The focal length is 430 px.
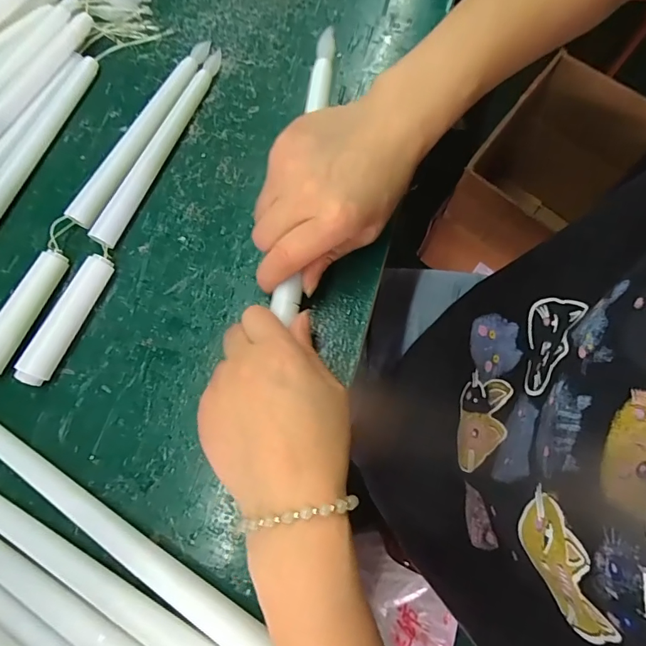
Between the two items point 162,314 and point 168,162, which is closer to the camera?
point 162,314

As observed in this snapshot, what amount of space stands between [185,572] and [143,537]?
0.031m

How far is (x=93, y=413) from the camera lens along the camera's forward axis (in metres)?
0.267

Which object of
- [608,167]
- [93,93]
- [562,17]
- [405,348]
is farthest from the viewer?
[608,167]

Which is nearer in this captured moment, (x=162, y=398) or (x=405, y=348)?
(x=162, y=398)

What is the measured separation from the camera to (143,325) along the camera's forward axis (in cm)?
28.0

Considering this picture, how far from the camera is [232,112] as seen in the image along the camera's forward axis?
0.319 meters

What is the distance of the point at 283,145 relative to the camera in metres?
0.228

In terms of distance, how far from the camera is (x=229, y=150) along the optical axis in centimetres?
31.0

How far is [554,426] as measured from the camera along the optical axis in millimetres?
266

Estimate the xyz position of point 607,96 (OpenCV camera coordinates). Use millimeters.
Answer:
(529, -420, 794)

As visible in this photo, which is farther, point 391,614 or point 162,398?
point 391,614

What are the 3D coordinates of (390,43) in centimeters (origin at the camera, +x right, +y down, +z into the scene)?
(5.2, -21.7, 33.2)

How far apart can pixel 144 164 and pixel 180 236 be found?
0.189ft

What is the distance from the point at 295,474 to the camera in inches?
7.70

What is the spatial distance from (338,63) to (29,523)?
37.3 cm

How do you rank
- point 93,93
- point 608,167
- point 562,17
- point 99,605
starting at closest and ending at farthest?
1. point 99,605
2. point 562,17
3. point 93,93
4. point 608,167

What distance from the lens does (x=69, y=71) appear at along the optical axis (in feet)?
1.043

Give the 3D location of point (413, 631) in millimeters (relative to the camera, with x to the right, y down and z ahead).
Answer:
(165, 562, 778)

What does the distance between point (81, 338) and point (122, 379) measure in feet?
0.132

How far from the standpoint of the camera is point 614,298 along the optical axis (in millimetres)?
250

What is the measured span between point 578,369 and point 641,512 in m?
0.094

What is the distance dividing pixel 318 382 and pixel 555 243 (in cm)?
23.4
